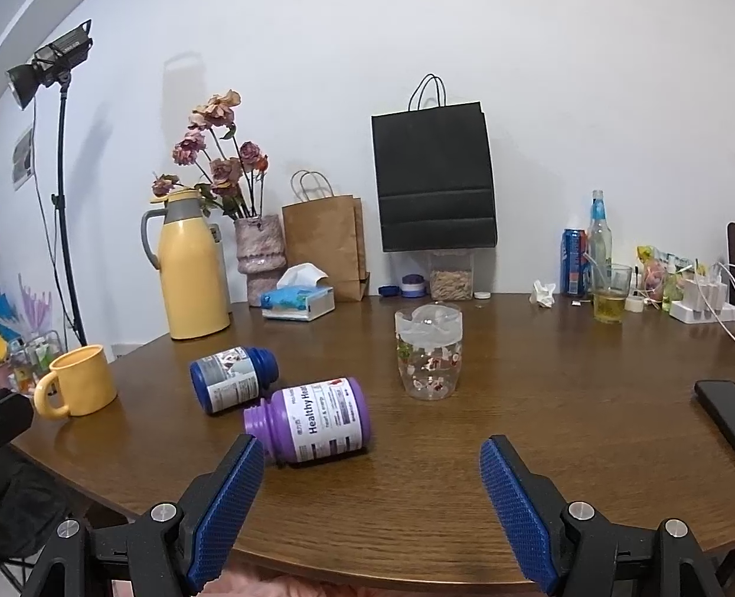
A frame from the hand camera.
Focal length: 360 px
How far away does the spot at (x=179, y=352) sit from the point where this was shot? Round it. 62 centimetres.
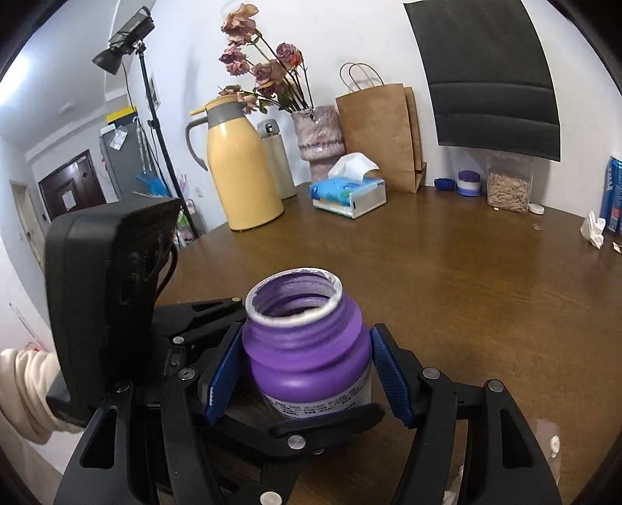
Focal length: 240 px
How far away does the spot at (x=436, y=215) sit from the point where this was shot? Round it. 38 centimetres.
